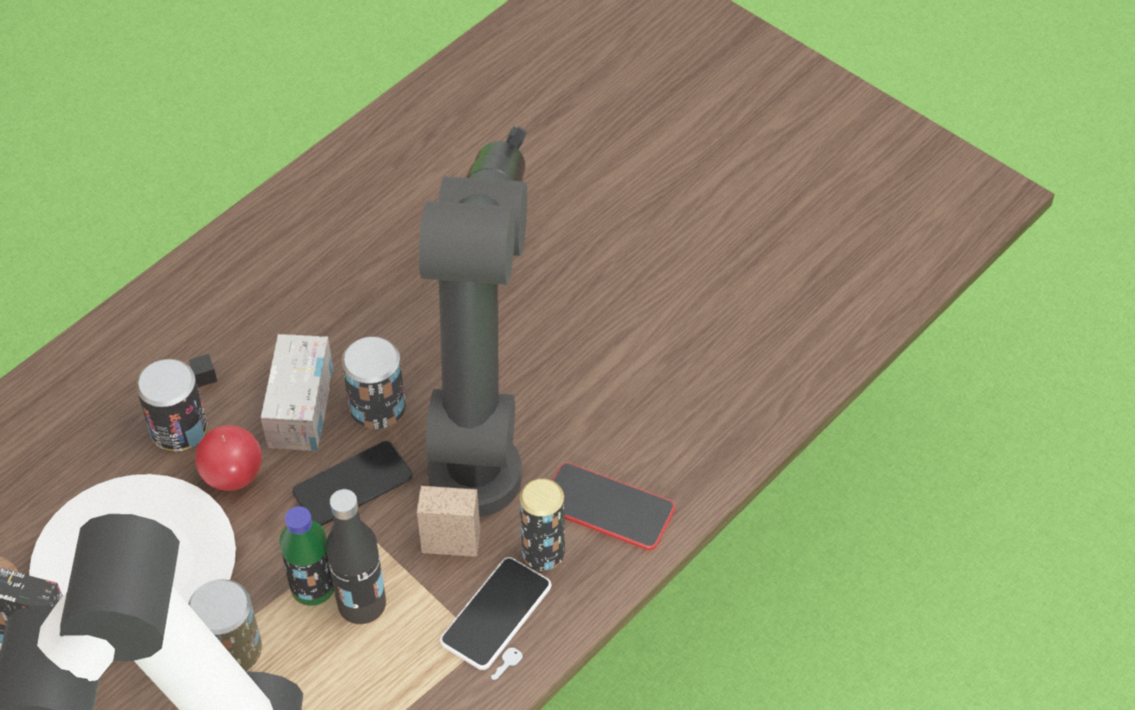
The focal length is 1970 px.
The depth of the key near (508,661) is 8 feet.
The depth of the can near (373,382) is 8 feet.
